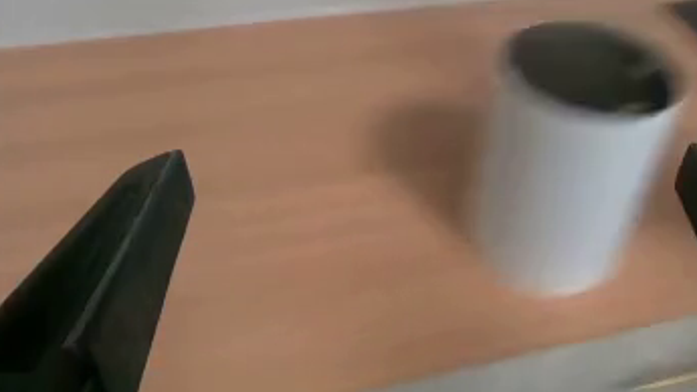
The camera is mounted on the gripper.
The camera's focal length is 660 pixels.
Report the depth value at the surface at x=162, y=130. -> Estimated at 74.2 centimeters.
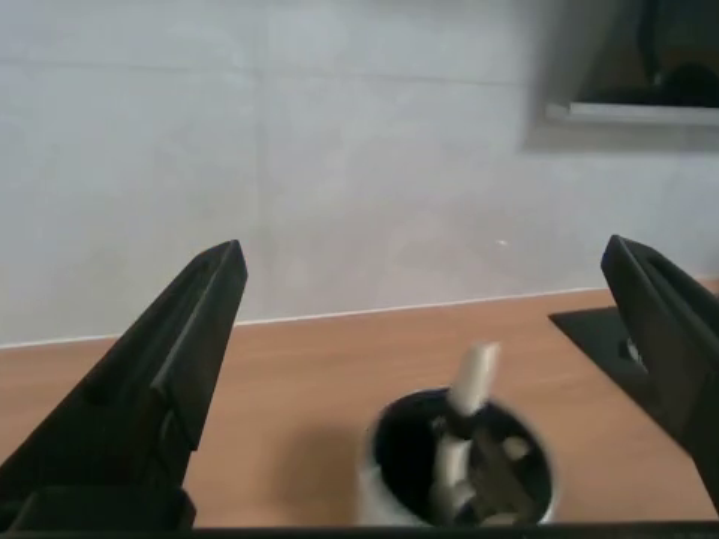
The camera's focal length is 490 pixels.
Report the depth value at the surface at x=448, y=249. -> Estimated at 90.9 centimeters.
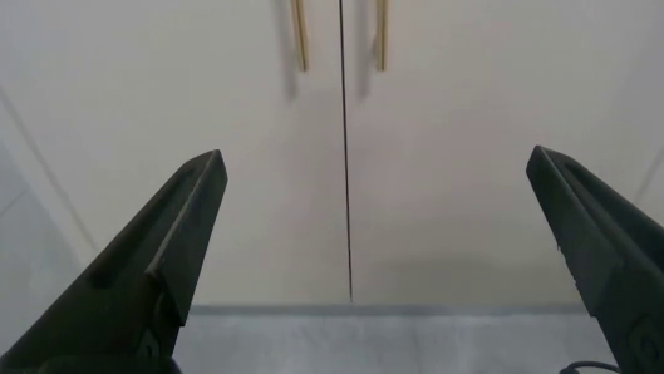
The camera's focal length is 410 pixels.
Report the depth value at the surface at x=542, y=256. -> Estimated at 64.7 centimeters.
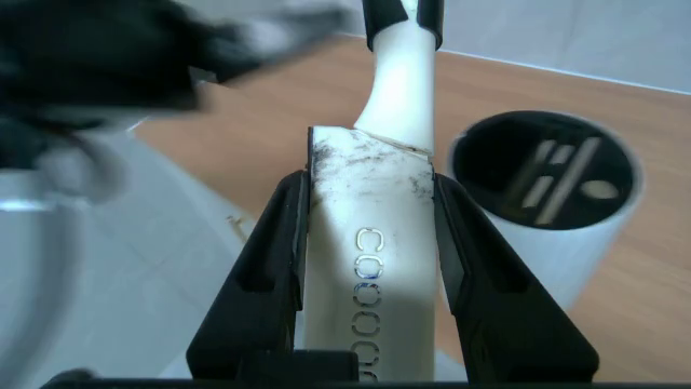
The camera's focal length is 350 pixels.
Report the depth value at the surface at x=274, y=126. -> Estimated at 85.3 centimeters.
